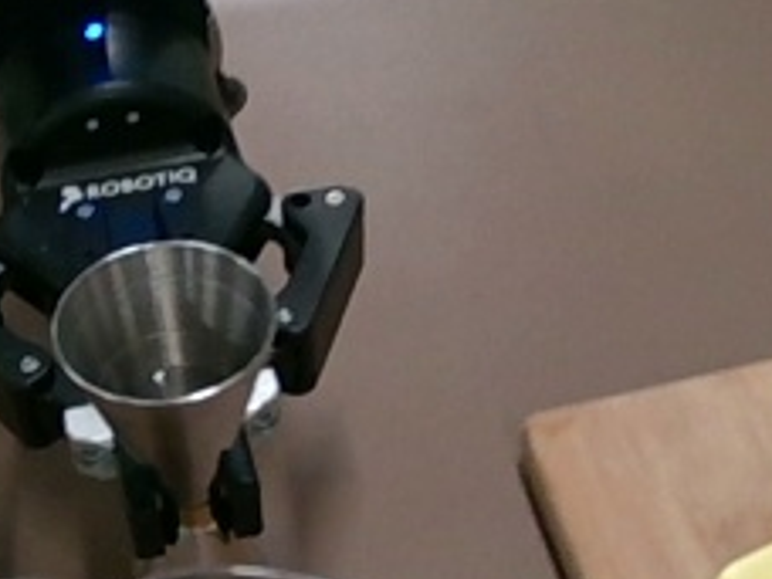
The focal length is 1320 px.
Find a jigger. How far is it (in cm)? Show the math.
Pixel: (164, 326)
Opposite edges: (52, 338), (245, 402)
Size in pixels = √((245 − 52)² + (402 − 338)²) = 203 px
Real size ≈ 4.4 cm
Distance = focal length × real size / size in pixels = 1320 × 4.4 / 203 = 28.6 cm
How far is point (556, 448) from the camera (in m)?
0.397
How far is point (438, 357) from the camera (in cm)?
45.4
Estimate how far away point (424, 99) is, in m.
0.554
